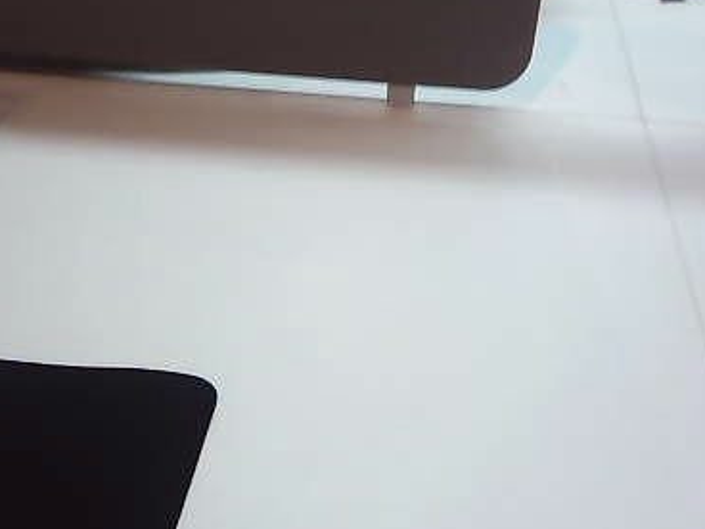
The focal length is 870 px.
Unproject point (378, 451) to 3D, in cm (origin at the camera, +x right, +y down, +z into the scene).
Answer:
(1.3, 9.5, 44.3)

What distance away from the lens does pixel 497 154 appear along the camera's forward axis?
2.237 feet

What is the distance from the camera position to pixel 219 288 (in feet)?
1.78

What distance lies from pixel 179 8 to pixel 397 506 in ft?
1.49

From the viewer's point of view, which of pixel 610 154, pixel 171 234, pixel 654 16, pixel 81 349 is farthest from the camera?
pixel 654 16

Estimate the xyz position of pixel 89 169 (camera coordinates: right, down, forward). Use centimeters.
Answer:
(-19.8, -7.1, 64.8)

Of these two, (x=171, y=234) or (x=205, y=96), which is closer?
(x=171, y=234)

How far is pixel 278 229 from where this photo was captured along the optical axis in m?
0.59

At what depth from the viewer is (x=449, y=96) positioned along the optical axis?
0.76m

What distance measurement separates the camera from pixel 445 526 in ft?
1.34

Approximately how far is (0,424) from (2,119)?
342 mm

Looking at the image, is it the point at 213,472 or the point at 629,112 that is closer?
the point at 213,472

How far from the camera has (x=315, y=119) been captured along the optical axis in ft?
2.36

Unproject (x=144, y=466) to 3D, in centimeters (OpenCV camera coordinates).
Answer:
(-10.2, 9.9, 42.8)

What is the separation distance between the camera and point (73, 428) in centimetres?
44.6

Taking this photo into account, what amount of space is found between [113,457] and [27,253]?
0.19 metres

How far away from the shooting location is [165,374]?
1.569 feet

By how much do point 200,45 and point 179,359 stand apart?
1.069 ft

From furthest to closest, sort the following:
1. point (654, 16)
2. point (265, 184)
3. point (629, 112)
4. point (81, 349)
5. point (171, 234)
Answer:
point (654, 16) → point (629, 112) → point (265, 184) → point (171, 234) → point (81, 349)

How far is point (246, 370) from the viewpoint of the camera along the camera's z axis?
0.48m

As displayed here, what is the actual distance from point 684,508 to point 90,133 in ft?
1.66

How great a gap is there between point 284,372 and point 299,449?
0.180 feet

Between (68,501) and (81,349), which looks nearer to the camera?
(68,501)
